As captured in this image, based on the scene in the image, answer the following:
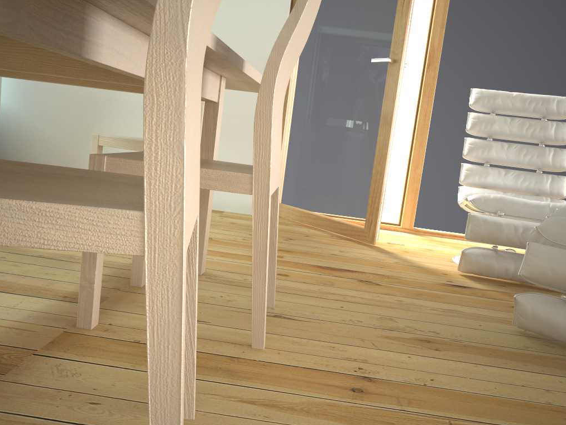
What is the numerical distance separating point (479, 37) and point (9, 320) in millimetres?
3094

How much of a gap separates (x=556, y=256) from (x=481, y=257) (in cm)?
74

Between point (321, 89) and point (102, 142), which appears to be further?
point (321, 89)

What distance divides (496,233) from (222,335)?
4.72 feet

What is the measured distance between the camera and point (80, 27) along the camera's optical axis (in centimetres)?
81

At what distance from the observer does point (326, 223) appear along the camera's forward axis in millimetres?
2988

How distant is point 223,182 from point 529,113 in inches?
92.0

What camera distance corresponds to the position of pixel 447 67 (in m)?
3.22

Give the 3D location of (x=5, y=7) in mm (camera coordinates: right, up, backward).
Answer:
(-361, 267, -638)

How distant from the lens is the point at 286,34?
45.1 inches

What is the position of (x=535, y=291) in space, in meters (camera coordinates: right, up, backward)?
(1.12, -0.35, -2.21)

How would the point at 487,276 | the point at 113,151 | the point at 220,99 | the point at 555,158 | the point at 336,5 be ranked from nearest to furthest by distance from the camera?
the point at 220,99
the point at 487,276
the point at 555,158
the point at 336,5
the point at 113,151

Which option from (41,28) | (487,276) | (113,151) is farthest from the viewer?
(113,151)

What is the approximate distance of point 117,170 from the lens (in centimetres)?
120

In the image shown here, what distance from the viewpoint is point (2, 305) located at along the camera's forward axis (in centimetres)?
133

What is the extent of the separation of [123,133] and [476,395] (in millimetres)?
2775

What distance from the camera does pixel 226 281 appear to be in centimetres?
178

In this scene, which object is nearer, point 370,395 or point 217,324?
point 370,395

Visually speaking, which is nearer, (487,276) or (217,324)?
(217,324)

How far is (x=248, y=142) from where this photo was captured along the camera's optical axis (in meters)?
3.24

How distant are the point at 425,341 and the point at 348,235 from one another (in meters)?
1.42

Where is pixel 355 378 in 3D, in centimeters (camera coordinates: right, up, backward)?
(17, -39, -117)

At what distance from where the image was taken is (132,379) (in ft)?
3.42
